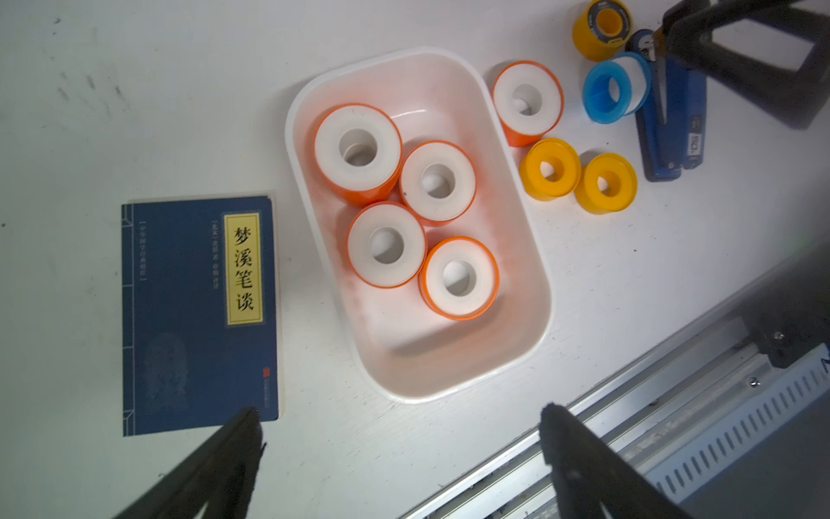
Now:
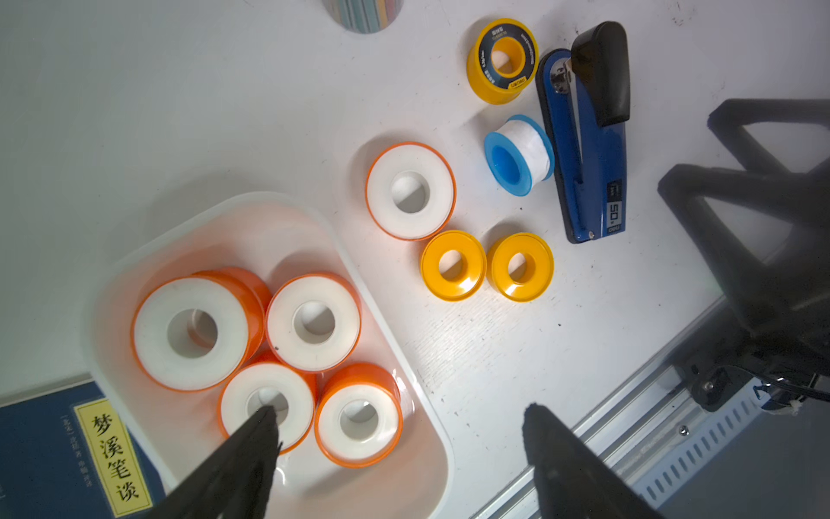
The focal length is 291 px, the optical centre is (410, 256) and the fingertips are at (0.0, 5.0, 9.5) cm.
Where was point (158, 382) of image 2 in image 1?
[324, 175]
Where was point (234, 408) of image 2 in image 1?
[358, 240]
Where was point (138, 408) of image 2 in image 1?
[308, 190]
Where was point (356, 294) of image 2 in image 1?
[476, 166]
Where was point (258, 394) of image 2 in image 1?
[378, 236]
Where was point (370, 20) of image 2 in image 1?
out of view
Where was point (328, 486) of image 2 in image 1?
[415, 349]
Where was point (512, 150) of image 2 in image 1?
[618, 73]
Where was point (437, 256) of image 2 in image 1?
[538, 160]
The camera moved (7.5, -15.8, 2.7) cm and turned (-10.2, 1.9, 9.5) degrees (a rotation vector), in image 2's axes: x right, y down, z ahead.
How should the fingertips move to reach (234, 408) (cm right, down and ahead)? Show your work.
Same point in image 1: (358, 240)
Lens distortion: small
Corrected for the turn = (358, 240) rotated by (10.2, -1.9, -9.5) degrees = (340, 197)
Shift in y = 197 - 408 = -211 px
Pixels from centre = 197 - 256 = -59 px
Depth = (focal length * move down - pixels from centre * move ahead) / shift = (291 * (-15.8) - (-59) * 2.7) / (-211) = (-4597.8 - (-159.3)) / (-211) = -4438.5 / (-211) = 21.0 cm
Right of the camera: about -12.7 cm
Down from the camera: about 10.3 cm
From the fingertips = (right, down, depth) - fingertips = (-12.7, 10.3, 21.0) - (0.0, 5.0, 9.5) = (-12.7, 5.3, 11.5) cm
If I closed now, would that point be between the fingertips? no
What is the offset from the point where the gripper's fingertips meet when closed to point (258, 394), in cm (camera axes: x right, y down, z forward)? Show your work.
Same point in image 1: (378, 236)
Lens distortion: small
Corrected for the turn = (378, 236) rotated by (10.2, -1.9, -9.5) degrees = (360, 189)
Shift in y = 189 - 394 = -205 px
Pixels from centre = 189 - 256 = -67 px
Depth = (focal length * move down - pixels from centre * move ahead) / shift = (291 * (-15.8) - (-67) * 2.7) / (-205) = (-4597.8 - (-180.9)) / (-205) = -4416.9 / (-205) = 21.5 cm
Right of the camera: about -11.2 cm
Down from the camera: about 9.6 cm
From the fingertips = (right, down, depth) - fingertips = (-11.2, 9.6, 21.5) - (0.0, 5.0, 9.5) = (-11.2, 4.6, 12.0) cm
If I closed now, would that point be between the fingertips? no
